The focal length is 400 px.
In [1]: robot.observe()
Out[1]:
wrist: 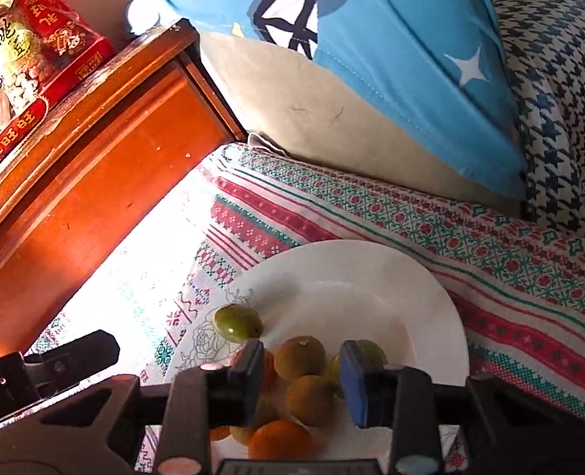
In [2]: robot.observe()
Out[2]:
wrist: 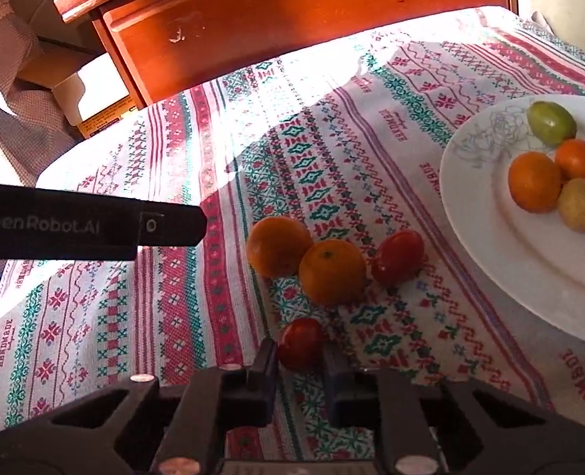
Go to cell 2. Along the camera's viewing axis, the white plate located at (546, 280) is 15.0cm out.
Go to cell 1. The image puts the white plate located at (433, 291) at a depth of 21.3cm.
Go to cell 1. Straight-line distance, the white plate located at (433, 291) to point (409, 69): 12.2cm.
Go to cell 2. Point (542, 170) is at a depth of 16.7cm.
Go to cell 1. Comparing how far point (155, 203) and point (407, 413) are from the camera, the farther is point (155, 203).
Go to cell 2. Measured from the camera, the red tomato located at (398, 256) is 17.6cm away.
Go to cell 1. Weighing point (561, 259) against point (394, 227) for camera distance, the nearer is point (561, 259).
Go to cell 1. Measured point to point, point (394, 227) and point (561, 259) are 11.2cm apart.
